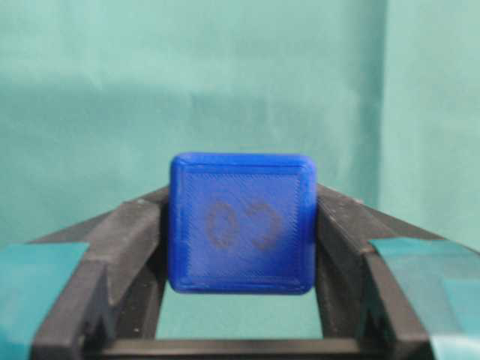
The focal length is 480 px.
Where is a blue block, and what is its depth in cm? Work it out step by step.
Pixel: (244, 208)
Opposite edges: (170, 222), (314, 225)
Apparent span = √((314 − 170)² + (225 − 222)²) = 144 px
True span ≈ 3.8 cm
Distance from the camera = focal length × true span / apparent span = 480 × 3.8 / 144 = 12.7 cm
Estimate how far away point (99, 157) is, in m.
0.27
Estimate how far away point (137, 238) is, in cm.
11.2
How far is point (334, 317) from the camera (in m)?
0.12
